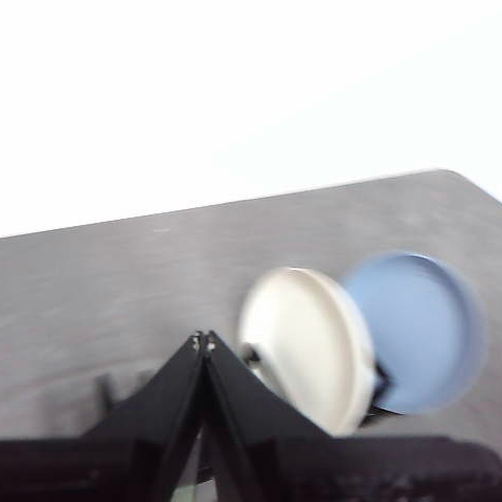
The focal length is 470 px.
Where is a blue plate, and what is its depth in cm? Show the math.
Position in the image: (421, 314)
Edges: (400, 253), (440, 406)
Apparent span = sqrt((440 - 400)^2 + (406 - 253)^2) = 158 px
True span ≈ 19.1 cm
Distance = focal length * true span / apparent span = 470 * 19.1 / 158 = 56.8 cm
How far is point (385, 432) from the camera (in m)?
0.600
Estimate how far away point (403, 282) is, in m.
0.624
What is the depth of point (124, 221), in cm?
88.8
